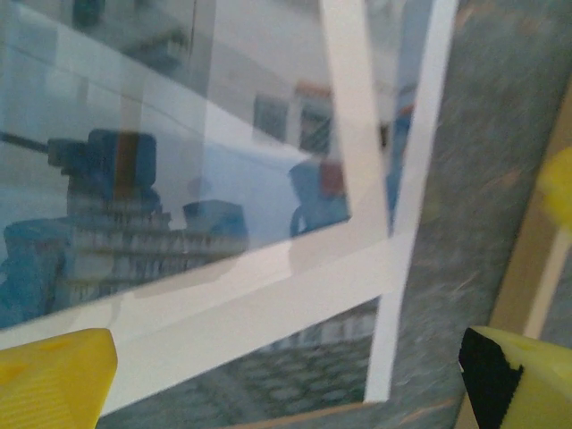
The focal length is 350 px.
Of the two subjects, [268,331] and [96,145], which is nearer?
[96,145]

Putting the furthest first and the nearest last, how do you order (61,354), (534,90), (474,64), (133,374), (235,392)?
(534,90) > (474,64) > (235,392) > (133,374) > (61,354)

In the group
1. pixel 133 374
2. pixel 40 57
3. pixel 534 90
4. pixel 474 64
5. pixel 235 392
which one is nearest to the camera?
pixel 40 57

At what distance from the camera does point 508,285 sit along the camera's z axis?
257 mm

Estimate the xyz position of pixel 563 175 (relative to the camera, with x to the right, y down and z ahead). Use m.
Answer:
(0.115, -0.016, 0.142)

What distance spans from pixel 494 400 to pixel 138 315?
13.0 cm

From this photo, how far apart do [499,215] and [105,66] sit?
25.6cm

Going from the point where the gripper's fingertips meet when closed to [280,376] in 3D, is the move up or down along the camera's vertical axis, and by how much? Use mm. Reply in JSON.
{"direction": "down", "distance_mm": 50}

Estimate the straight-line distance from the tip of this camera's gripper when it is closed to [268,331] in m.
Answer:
0.09

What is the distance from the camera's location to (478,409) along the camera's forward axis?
0.09 metres

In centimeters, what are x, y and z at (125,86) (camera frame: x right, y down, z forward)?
(-6.0, -5.0, 13.5)

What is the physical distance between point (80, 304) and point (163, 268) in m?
0.03

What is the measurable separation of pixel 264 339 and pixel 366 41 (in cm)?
15.9

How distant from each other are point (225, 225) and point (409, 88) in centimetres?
12.6

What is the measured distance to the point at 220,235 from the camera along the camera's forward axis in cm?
15.9

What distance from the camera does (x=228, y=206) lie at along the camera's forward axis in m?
0.16

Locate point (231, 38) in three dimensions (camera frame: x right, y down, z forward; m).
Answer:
(-0.022, -0.075, 0.149)

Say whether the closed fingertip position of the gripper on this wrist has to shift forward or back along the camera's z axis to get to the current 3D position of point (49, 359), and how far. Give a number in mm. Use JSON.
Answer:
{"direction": "back", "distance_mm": 21}

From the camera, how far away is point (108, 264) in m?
0.14

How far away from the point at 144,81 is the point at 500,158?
22.8 centimetres

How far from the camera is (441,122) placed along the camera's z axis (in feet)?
0.69

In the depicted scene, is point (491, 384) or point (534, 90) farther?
point (534, 90)

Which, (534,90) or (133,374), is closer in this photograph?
(133,374)

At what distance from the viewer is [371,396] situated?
0.22 m

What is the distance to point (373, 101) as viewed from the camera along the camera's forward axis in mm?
183

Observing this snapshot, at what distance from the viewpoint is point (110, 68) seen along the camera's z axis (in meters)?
0.13

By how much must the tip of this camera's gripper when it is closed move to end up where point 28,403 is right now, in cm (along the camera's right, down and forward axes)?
(-4.9, 0.1, -2.8)
